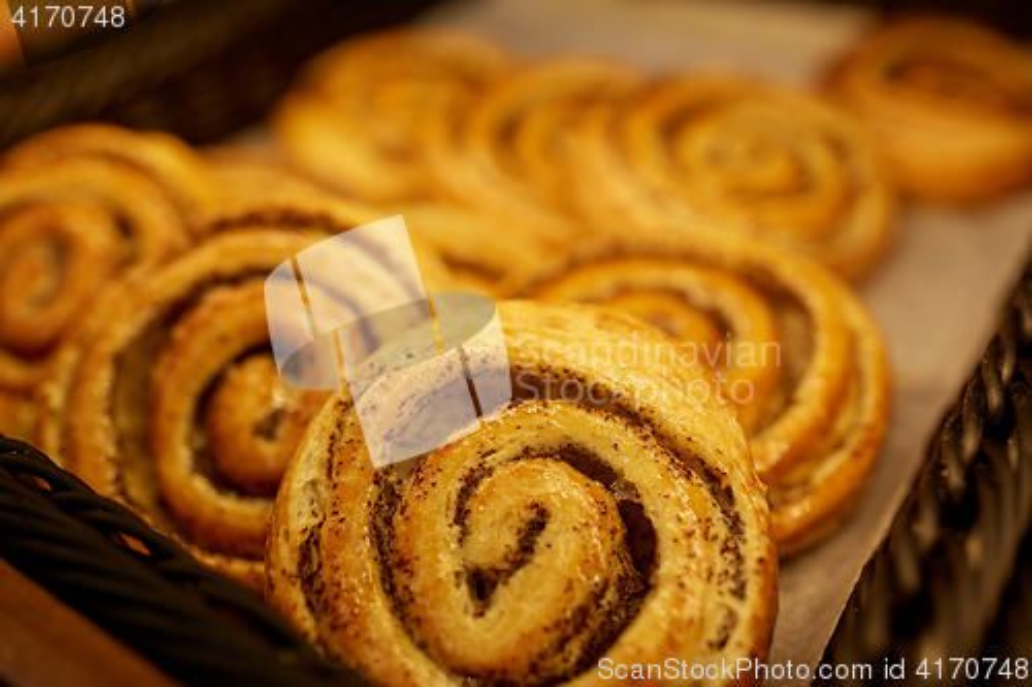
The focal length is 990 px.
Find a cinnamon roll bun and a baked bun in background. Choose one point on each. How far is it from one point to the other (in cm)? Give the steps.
Cinnamon roll bun: pixel (201, 388), depth: about 25.0 cm
Baked bun in background: pixel (756, 355), depth: about 27.1 cm
Gap in the image plane: about 14.5 cm
Depth gap = 27.1 - 25.0 = 2.1 cm
Straight-line distance = sqrt(gap in the image plane^2 + depth gap^2) = sqrt(14.5^2 + 2.1^2) = 14.7 cm
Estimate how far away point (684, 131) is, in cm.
36.5
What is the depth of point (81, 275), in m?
0.286
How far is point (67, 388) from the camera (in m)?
0.256
